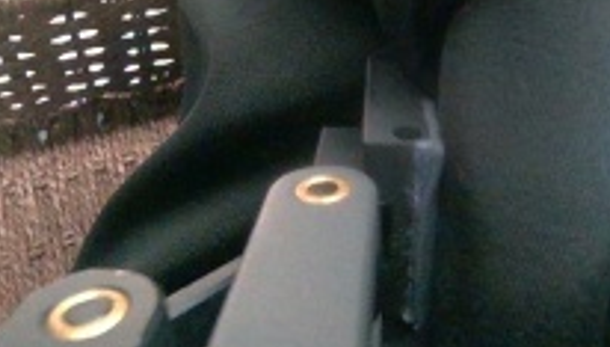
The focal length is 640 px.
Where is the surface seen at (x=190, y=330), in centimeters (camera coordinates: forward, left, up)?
(8.0, 1.3, -1.9)

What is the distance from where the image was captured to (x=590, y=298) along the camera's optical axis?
0.239ft

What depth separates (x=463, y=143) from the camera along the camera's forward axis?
0.079 metres

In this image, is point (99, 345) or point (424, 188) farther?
point (424, 188)

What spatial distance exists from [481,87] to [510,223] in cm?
1.7

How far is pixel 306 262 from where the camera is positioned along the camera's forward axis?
0.069 m

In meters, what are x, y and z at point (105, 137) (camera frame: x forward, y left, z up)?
(0.272, 0.078, 0.014)

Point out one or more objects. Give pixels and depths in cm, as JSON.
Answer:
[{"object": "black cloth", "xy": [534, 191], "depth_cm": 7.4}]

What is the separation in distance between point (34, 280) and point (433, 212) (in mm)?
193

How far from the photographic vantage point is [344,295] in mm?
64

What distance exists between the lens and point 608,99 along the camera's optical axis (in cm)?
7.0

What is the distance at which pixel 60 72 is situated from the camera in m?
0.255

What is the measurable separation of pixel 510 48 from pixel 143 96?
0.225 m

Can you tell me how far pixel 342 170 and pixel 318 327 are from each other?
1.13 inches

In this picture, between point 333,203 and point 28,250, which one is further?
point 28,250

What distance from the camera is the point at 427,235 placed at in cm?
8.6

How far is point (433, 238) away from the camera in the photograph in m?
0.086

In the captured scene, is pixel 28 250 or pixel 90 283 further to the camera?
pixel 28 250
